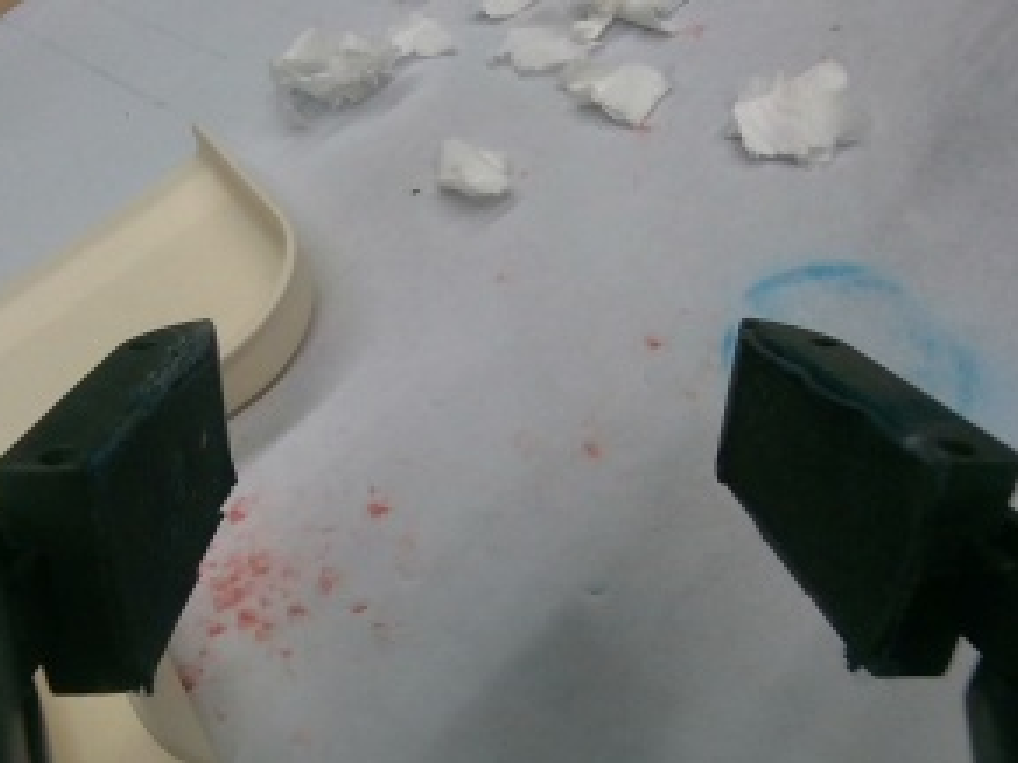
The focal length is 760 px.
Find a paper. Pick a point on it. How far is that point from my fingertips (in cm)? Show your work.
Where the fingertips would meet: at (471, 387), depth ≈ 10.8 cm
Paper: at (788, 113), depth ≈ 19.2 cm
Forward = object depth - fingertip depth = 19.2 - 10.8 = 8.4 cm
Right of the fingertips ≈ 8.5 cm
Down from the fingertips ≈ -7.4 cm
Total distance = √(forward² + right² + down²) = √(8.4² + 8.5² + (-7.4)²) = 14.1 cm
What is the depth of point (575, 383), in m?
0.165
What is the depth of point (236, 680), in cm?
14.7
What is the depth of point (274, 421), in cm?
18.0
